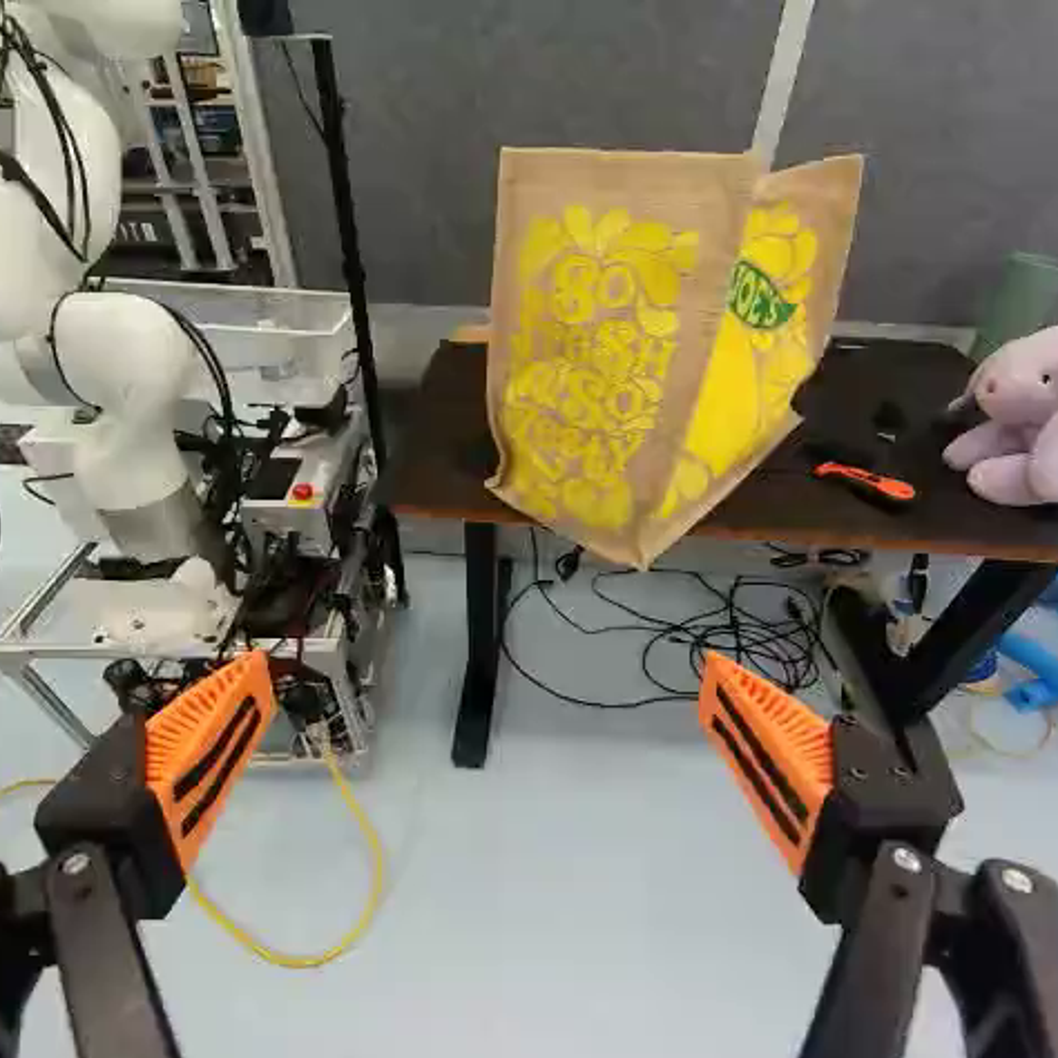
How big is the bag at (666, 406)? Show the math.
Real size ~ 33.9 cm
Endpoints: (658, 555), (681, 154)
Size in the image = sqrt((681 - 658)**2 + (555 - 154)**2) = 402 px
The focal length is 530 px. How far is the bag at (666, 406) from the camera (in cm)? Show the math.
Depth = focal length * real size / size in the image = 530 * 33.9 / 402 = 44.7 cm
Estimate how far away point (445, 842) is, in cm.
93.3
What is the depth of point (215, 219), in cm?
256.3
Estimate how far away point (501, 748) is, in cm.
106.7
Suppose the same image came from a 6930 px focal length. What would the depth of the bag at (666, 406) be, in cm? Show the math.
Depth = focal length * real size / size in the image = 6930 * 33.9 / 402 = 584.4 cm
